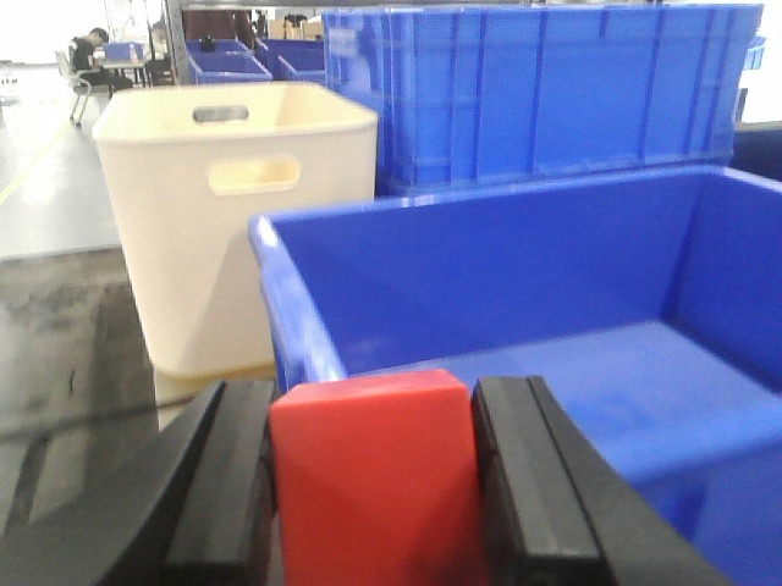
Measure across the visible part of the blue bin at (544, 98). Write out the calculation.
True size ≈ 40.6 cm
Endpoints: (359, 101), (735, 95)
Size in the image = √((735 − 359)² + (101 − 95)²) = 376 px
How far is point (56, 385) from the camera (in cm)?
56.2
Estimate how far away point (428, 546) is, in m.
0.098
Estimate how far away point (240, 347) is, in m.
0.571
